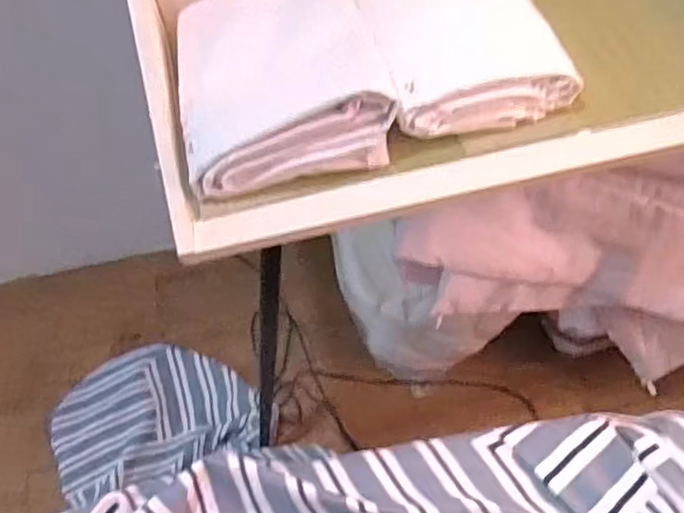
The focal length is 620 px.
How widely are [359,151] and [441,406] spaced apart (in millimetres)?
781

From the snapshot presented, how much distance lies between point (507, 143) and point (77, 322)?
112.2cm

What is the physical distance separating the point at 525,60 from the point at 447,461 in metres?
0.448

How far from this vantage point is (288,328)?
1433 millimetres

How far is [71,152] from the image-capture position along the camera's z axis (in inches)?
74.58

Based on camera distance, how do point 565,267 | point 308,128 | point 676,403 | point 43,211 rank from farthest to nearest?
point 43,211 > point 676,403 > point 565,267 > point 308,128

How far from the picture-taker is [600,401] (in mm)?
1295

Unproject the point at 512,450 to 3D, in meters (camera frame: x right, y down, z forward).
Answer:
(0.160, 0.182, 0.563)

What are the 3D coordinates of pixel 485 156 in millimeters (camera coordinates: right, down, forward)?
(165, -114, 720)

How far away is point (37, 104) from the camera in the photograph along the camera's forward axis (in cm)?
181.6

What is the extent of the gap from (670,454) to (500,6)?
53.3 centimetres

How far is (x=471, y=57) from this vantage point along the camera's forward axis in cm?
71.7

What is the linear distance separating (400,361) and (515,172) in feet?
2.128

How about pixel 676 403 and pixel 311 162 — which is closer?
pixel 311 162

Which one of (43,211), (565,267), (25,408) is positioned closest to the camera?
(565,267)

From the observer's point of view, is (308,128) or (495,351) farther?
(495,351)

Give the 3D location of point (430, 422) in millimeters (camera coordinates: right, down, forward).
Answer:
(188, 348, 1275)

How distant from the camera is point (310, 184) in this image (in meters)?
0.691

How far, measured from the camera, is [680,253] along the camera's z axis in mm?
946

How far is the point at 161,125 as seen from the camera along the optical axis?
2.283 feet

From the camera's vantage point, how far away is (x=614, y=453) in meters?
0.553

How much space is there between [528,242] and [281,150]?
17.70 inches

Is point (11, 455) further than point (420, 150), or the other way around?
point (11, 455)
